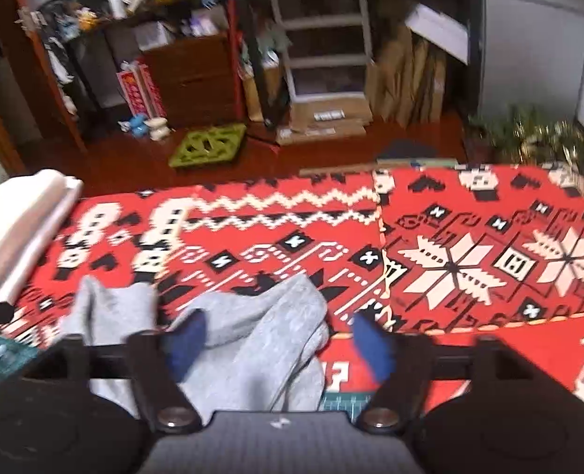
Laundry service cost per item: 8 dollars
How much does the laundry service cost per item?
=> 8 dollars per item
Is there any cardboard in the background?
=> Yes, there are pieces of cardboard in the background.
Relative to the camera, is the surface at (111, 153) farther off than the red patterned blanket located at (457, 260)?
=> Yes.
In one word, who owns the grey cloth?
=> Unknown
Distance between the surface at (354, 297) and the surface at (289, 151) please
=> 1.32 m.
Let me check the distance from the surface at (404, 122) to the red patterned blanket located at (457, 260).
=> 1.45 m.
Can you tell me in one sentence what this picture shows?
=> A crumpled grey cloth lies on a red patterned fabric in front of a gripper, with a cluttered room containing cardboard, a ladder-like frame and a wooden cabinet behind.
